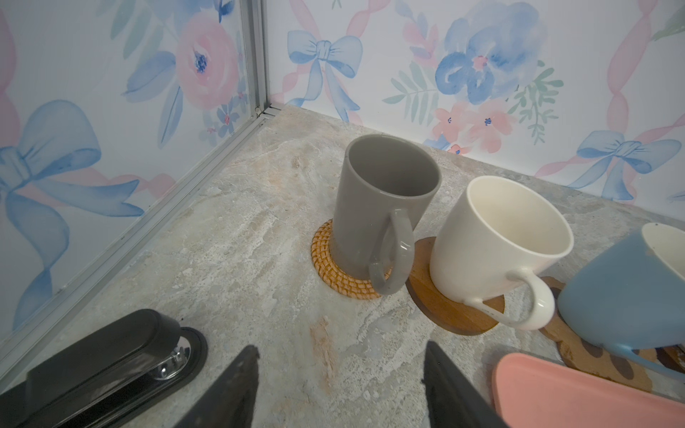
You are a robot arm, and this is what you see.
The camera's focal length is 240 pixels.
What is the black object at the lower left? It looks like a black stapler.
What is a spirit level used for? A spirit level is used to check whether a surface is perfectly horizontal or vertical.
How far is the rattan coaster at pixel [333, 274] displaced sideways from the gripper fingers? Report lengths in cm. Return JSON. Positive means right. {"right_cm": -0.5}
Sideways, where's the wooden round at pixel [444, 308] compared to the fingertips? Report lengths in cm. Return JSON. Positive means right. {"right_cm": 10.5}
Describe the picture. Three mugs sit on coasters on a stone-look surface, with a black stapler-like object, part of a pink tray-like item, and floral and bow patterned panels behind them.
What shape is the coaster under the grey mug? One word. Round
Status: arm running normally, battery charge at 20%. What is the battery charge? The battery charge is 20%.
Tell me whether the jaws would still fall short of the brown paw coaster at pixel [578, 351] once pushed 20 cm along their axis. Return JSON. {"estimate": false}
